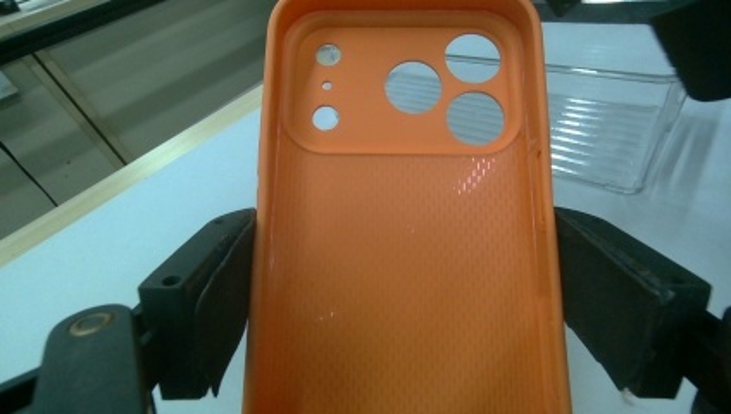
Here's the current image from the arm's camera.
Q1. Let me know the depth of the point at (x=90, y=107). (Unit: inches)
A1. around 47.9 in

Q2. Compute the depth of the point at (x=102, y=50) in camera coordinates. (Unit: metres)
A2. around 1.199 m

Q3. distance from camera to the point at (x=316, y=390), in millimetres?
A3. around 83 mm

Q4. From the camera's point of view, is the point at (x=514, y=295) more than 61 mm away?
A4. yes

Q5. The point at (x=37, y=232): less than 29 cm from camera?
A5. no

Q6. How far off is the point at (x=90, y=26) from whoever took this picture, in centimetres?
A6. around 110.6 cm

